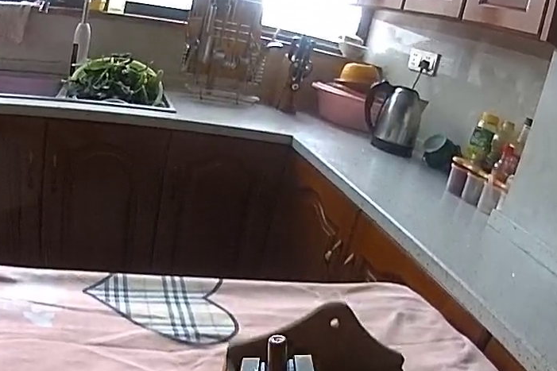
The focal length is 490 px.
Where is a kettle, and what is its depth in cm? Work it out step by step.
Position in the image: (397, 124)
Edges: (365, 109), (419, 126)
Size in the image = √((419 - 365)² + (126 - 109)²) = 57 px
True size ≈ 19.2 cm
Depth = focal length · true size / size in the image = 490 · 19.2 / 57 = 165.1 cm
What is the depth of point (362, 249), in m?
1.069
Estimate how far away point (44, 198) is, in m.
1.314
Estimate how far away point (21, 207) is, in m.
1.299
